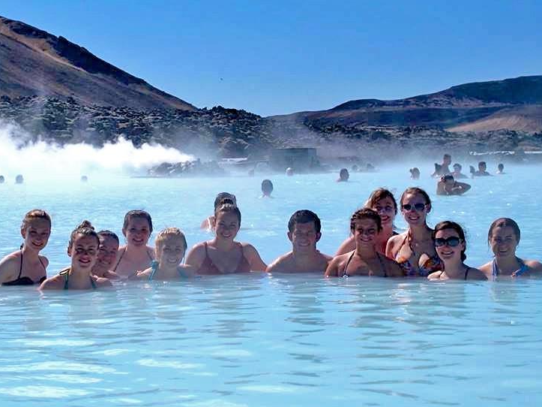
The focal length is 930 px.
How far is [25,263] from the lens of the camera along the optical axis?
6.60m

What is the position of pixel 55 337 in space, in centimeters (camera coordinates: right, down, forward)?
(-111, 69, 474)

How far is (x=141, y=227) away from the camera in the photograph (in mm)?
6851

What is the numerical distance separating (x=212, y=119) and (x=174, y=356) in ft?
151

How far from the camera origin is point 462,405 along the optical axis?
11.2 feet

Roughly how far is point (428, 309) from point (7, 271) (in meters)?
3.03

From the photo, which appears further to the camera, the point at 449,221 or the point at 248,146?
the point at 248,146

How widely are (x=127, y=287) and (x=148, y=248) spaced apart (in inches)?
24.7

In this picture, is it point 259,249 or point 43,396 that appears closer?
point 43,396

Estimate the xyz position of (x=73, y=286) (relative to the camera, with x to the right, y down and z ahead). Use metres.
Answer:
(-1.34, 0.56, 6.24)

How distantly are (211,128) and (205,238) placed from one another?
1454 inches

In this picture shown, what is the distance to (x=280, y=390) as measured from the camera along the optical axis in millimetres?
3668

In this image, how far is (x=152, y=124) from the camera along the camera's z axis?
48395mm

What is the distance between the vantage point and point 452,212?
15.1 m

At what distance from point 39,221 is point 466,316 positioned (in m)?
2.85

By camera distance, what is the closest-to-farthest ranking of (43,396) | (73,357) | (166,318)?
(43,396) → (73,357) → (166,318)

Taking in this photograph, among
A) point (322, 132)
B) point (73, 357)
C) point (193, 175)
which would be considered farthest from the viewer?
point (322, 132)

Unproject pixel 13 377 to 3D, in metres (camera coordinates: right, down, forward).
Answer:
(-1.09, 0.74, 3.90)

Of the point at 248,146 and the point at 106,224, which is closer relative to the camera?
the point at 106,224

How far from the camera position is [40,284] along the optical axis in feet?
21.4

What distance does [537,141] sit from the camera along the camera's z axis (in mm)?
50703

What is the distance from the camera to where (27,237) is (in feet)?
20.6

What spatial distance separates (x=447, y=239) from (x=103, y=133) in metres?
40.0
